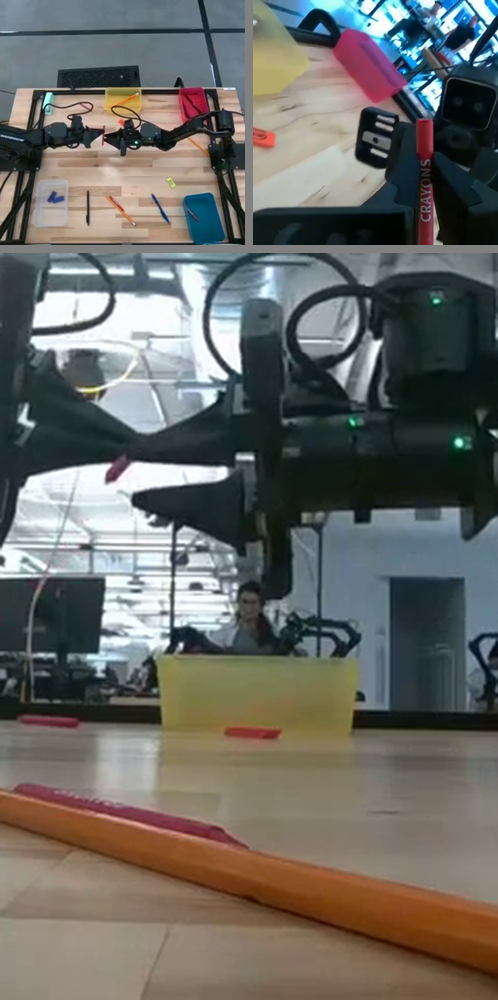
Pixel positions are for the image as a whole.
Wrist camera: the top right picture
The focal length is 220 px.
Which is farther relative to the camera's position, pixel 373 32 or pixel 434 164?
pixel 373 32

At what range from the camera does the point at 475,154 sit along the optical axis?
0.577 feet

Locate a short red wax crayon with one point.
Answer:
(424, 178)

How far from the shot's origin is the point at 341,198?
12.13 inches

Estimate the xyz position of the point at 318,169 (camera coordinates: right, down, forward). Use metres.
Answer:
(-0.076, 0.065, 0.313)

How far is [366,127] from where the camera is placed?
0.218 meters

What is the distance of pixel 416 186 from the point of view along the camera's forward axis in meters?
0.069

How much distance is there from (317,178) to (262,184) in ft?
0.230

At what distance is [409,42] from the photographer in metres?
3.448

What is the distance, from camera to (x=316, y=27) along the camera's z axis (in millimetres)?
563

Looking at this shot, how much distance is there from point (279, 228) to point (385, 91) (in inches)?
19.63

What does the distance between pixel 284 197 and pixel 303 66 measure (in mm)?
172

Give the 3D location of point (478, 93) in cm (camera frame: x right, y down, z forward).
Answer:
(8.5, -2.4, 17.4)

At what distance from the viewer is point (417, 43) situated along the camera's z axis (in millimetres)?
3373

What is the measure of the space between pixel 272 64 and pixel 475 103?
29.5 centimetres

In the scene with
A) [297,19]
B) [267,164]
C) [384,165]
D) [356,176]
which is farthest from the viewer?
[297,19]

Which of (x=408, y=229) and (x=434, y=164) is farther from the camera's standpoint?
(x=434, y=164)

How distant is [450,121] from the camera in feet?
0.637
